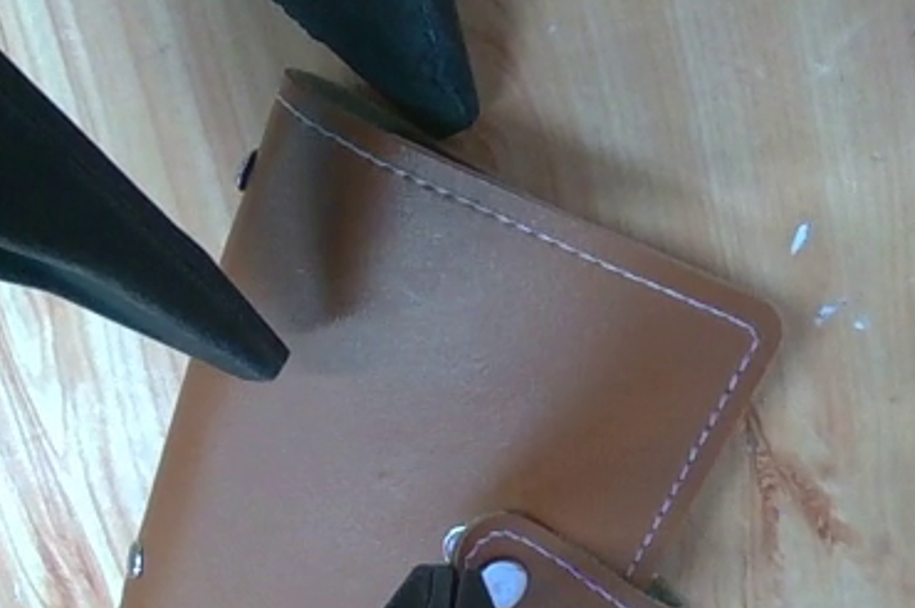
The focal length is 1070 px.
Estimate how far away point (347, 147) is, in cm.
14.2
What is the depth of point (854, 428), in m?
0.149
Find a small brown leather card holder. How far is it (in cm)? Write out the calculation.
Pixel: (488, 426)
Endpoints: (192, 369), (675, 532)
Apparent size = sqrt((675 - 192)**2 + (532 - 369)**2) = 510 px
Physical size ~ 7.6 cm
Depth = focal length * physical size / apparent size = 1070 * 7.6 / 510 = 15.9 cm
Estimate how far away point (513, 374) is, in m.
0.146
